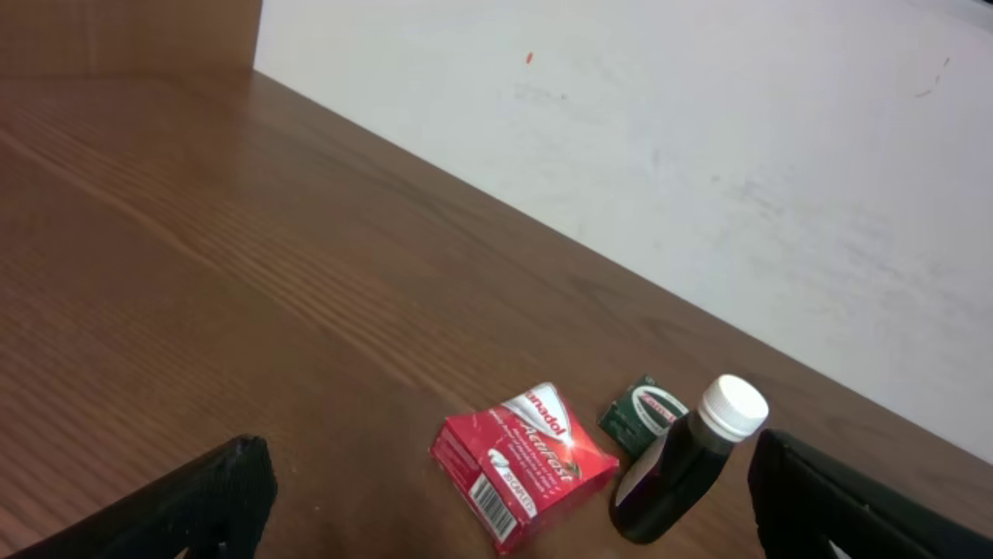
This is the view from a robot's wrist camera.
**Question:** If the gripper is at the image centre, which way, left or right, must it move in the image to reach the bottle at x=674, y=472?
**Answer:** Right.

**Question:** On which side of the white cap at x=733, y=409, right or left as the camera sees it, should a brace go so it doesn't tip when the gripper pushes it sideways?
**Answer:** Right.

